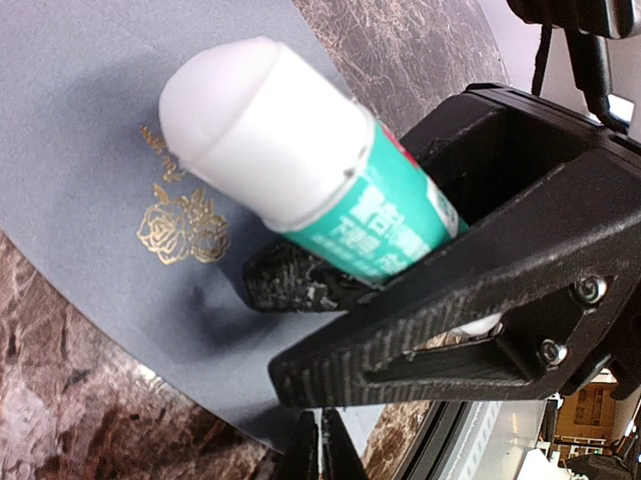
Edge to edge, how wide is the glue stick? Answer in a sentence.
The glue stick is roughly 2.0 cm across.
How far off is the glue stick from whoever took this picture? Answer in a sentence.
Along the camera's viewing axis, the glue stick is 3.5 cm out.
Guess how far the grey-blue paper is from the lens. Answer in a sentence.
The distance between the lens and the grey-blue paper is 6.6 cm.
